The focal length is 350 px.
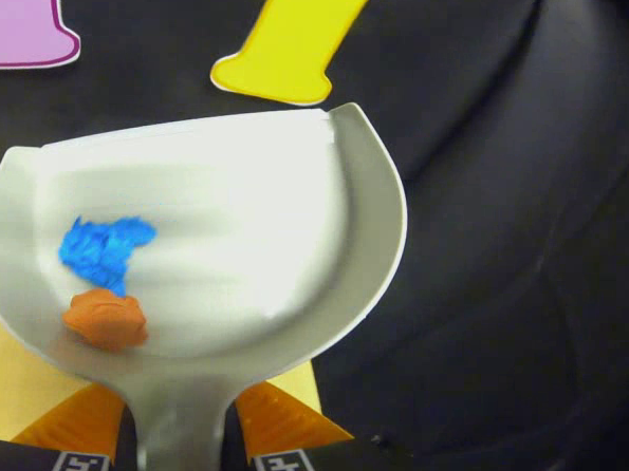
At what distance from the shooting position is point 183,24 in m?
0.244

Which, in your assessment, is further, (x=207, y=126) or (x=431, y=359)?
(x=431, y=359)

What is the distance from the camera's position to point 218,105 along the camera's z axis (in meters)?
0.349

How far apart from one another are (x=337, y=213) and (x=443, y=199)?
0.460 m

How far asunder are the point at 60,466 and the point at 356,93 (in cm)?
45.3

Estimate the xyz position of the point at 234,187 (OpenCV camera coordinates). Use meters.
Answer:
(-0.038, -0.026, 0.159)

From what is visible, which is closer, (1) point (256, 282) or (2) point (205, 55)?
(1) point (256, 282)

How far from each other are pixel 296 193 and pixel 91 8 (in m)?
0.268

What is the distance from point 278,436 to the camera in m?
0.086

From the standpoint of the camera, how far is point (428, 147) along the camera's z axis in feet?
1.743

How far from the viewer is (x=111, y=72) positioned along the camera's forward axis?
257 mm

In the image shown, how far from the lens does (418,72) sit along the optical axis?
1.261ft

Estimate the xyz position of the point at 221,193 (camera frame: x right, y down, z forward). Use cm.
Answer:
(-4.4, -2.3, 15.7)

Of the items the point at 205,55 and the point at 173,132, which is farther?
the point at 205,55

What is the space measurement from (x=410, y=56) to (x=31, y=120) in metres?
0.467

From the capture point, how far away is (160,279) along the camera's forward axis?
0.139 meters

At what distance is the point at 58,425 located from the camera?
6.5 cm
